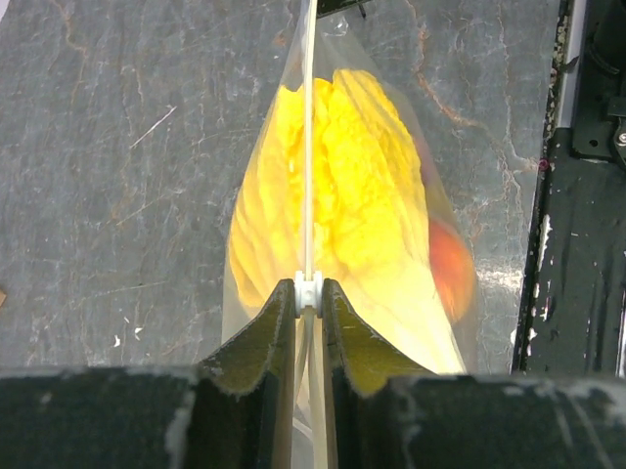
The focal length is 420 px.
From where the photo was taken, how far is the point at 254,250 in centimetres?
17.2

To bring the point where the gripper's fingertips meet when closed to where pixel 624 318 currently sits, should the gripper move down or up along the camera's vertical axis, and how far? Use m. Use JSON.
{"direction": "down", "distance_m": 0.042}

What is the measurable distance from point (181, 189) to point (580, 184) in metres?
0.364

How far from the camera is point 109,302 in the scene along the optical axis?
425 millimetres

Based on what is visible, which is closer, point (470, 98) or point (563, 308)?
point (563, 308)

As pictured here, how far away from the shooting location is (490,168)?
35.7cm

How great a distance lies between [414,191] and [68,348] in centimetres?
39.9

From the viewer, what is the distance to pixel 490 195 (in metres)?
0.352

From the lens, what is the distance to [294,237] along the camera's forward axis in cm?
16.1

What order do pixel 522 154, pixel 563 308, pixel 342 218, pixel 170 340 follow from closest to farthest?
1. pixel 342 218
2. pixel 563 308
3. pixel 522 154
4. pixel 170 340

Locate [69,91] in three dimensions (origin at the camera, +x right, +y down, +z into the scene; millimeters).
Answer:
(-299, -176, 517)

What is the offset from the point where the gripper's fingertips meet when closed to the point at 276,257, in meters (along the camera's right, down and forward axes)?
(-0.013, -0.010, 0.017)

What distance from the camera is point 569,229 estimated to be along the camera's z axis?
1.076 ft

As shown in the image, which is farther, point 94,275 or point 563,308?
point 94,275

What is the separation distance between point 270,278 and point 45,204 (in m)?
0.428

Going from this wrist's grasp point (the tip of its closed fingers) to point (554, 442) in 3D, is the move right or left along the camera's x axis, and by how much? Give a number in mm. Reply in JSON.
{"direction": "right", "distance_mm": 19}

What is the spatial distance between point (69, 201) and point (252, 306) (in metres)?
0.387

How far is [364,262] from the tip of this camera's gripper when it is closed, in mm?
33

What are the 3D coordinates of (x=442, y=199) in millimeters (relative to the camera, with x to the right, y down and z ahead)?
(111, -30, 361)

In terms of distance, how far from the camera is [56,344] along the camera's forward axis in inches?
16.94

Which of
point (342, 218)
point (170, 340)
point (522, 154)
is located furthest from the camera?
point (170, 340)

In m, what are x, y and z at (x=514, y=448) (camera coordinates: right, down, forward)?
(0.014, 0.015, 0.030)

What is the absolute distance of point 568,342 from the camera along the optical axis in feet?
1.014

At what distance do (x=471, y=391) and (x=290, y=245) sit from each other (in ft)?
0.432

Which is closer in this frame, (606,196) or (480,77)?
(606,196)

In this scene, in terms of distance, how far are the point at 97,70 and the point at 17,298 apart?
0.281 metres

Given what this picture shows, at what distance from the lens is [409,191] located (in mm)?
185
